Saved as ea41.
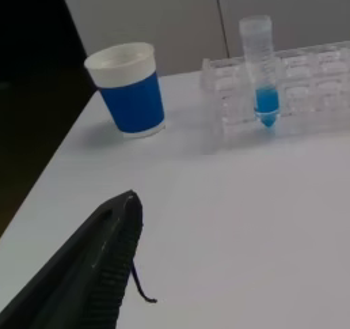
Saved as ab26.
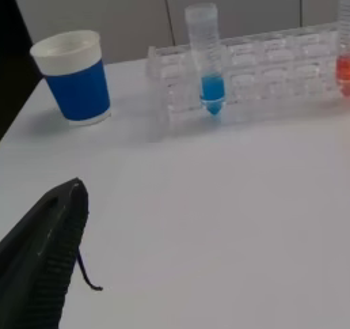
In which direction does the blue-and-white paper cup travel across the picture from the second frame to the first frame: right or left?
right
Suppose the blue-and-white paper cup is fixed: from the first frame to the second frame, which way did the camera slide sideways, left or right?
right
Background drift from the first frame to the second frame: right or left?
left
